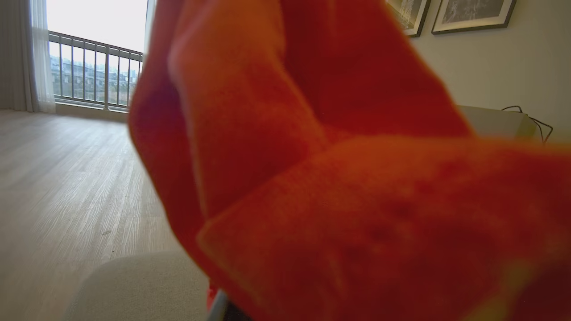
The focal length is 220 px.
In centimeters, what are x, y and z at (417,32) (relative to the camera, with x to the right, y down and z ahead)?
(88.7, -85.7, 144.1)

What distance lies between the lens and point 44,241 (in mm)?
788

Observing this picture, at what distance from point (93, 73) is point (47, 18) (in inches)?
26.65

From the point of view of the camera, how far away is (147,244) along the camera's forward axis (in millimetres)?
915

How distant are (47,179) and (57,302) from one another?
94.6 cm

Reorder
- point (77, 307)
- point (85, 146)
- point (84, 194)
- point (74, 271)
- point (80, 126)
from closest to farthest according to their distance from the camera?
1. point (77, 307)
2. point (74, 271)
3. point (84, 194)
4. point (85, 146)
5. point (80, 126)

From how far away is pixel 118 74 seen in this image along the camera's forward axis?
2824 millimetres

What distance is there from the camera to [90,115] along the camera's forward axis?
2677 millimetres

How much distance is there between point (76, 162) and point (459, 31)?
2.548 metres

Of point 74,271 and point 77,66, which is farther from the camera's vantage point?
point 77,66

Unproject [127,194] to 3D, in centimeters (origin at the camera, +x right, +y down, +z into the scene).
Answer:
(-89.0, 19.0, 123.5)

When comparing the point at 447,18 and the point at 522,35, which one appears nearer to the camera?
the point at 522,35

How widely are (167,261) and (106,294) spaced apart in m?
0.096

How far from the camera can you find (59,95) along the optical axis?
8.401ft

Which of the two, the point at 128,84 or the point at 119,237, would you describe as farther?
the point at 128,84

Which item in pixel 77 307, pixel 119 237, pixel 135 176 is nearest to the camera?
pixel 77 307

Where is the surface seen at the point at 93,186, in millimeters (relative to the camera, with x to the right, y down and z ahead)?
(-1093, 146, 1238)

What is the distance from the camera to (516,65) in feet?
3.233

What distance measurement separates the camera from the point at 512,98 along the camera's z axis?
38.97 inches

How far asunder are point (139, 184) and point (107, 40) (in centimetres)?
243.9

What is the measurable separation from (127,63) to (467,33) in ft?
11.631

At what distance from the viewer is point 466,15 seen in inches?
46.87

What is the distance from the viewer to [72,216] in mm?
957
